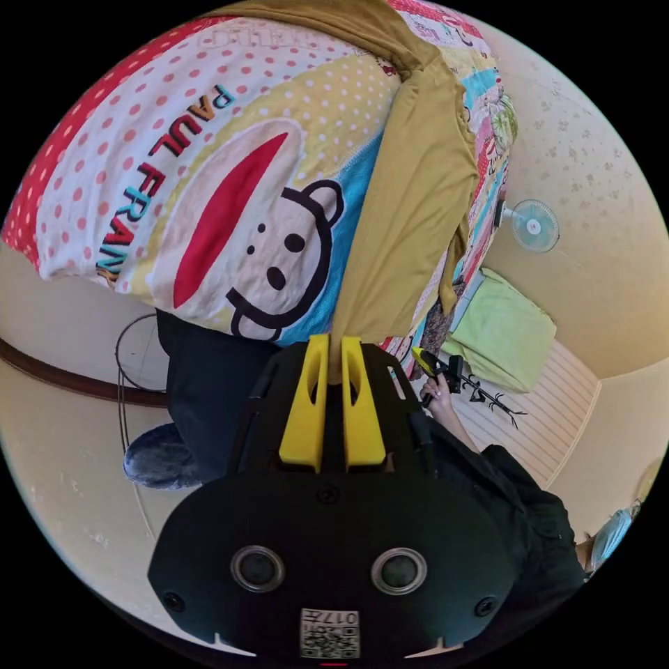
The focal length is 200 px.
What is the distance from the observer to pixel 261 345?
0.270m

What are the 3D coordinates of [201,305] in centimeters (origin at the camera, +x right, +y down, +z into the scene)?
(-14.5, -3.9, 17.8)

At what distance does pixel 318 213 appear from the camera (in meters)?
0.206

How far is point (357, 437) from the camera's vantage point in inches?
2.68

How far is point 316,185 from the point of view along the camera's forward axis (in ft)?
0.615

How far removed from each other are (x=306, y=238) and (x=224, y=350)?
0.181 metres

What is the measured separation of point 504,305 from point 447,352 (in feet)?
2.970

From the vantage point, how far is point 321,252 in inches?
9.13

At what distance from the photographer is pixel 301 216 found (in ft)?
0.641

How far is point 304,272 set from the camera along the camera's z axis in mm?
232

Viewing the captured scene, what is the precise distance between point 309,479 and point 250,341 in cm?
24.5

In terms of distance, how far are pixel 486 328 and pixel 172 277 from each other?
2.508m

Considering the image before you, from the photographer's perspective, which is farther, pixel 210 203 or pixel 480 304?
pixel 480 304

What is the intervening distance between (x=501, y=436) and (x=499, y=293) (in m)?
1.798

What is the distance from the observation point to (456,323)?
200.8cm

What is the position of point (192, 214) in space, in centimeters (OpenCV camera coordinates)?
(-12.6, -11.1, 12.1)

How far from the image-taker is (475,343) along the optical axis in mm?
1916

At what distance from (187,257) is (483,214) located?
1.253 m

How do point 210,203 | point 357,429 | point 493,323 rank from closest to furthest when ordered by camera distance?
point 357,429 < point 210,203 < point 493,323

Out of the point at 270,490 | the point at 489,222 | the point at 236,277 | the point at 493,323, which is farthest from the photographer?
the point at 493,323

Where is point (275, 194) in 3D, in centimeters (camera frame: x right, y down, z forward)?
(-6.5, -15.4, 16.5)

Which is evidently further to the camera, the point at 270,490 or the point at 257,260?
the point at 257,260

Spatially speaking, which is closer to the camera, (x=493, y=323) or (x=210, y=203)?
(x=210, y=203)
